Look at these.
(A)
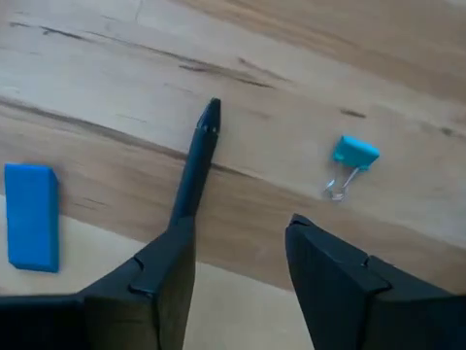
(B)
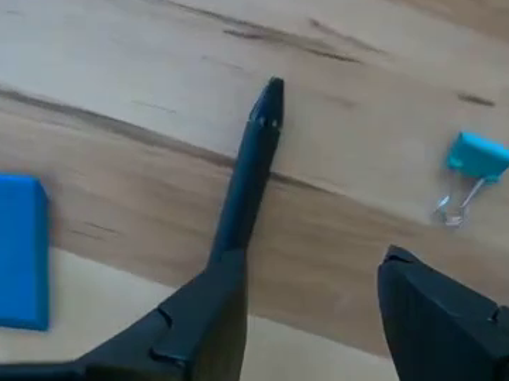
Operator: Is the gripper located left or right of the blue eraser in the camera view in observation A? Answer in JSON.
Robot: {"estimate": "right"}
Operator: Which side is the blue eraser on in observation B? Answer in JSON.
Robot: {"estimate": "left"}
